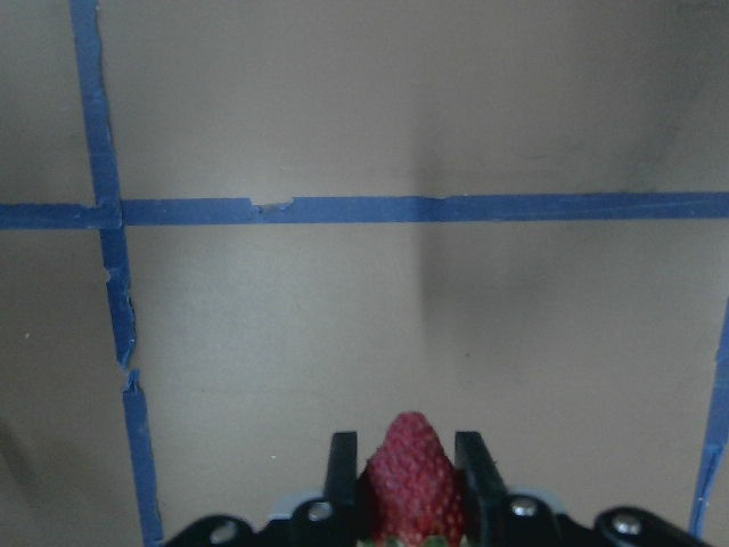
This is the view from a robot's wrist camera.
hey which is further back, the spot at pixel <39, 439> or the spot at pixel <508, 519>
the spot at pixel <39, 439>
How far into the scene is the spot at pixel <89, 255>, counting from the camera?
20.6 centimeters
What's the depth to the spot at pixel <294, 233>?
20.3 centimeters
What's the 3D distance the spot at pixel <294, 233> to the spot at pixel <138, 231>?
6.0 centimeters
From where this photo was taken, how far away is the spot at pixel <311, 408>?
22.0 centimeters
